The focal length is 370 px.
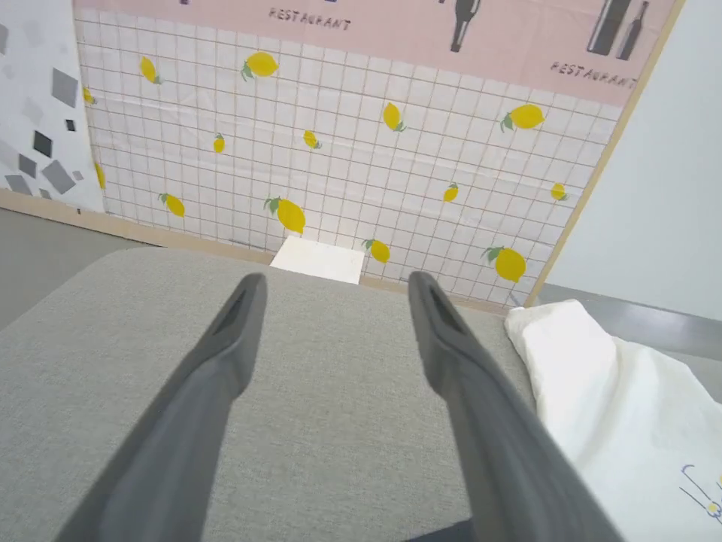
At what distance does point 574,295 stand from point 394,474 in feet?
3.736

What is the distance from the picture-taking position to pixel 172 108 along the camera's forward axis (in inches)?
33.25

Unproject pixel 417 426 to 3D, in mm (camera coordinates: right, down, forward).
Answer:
(47, 132, 322)

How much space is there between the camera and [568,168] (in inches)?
33.59

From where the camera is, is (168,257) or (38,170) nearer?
(168,257)

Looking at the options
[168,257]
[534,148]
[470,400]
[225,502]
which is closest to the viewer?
[470,400]

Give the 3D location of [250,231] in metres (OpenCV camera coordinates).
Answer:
(-0.311, -0.112, 1.009)

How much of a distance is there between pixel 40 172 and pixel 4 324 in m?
0.492

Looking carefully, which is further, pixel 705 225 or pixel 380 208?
pixel 705 225

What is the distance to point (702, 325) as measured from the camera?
4.150ft

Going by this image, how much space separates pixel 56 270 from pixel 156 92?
1.791 ft

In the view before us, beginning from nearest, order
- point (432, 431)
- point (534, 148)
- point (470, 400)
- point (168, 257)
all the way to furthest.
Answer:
point (470, 400) → point (432, 431) → point (168, 257) → point (534, 148)

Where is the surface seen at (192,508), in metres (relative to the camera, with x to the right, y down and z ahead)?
(-0.028, 0.040, 0.060)

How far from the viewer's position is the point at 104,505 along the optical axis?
0.048m

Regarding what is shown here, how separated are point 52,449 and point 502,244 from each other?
3.096 feet

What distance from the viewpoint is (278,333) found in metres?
0.381

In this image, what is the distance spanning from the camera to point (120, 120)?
0.865m

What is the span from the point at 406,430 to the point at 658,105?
3.502 feet

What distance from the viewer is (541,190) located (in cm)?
88.4

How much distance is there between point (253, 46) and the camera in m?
0.762

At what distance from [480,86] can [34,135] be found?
3.800 ft

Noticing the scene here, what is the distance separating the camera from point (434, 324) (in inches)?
3.45

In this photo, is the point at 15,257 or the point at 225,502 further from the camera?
the point at 15,257
